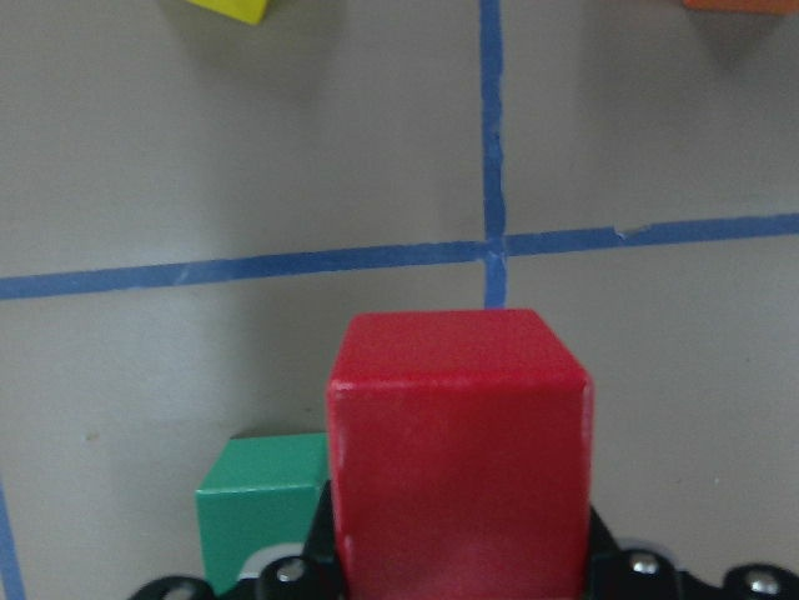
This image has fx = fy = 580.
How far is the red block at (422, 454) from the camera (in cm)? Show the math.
True span ≈ 5.0 cm
Endpoints: (331, 456), (590, 453)
Span in pixels = √((590 - 331)² + (456 - 453)²) = 259 px
Distance = focal length × true span / span in pixels = 580 × 5.0 / 259 = 11.2 cm
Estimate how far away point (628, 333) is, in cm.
27.2
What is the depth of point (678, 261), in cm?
26.6
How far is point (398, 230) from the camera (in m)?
0.258
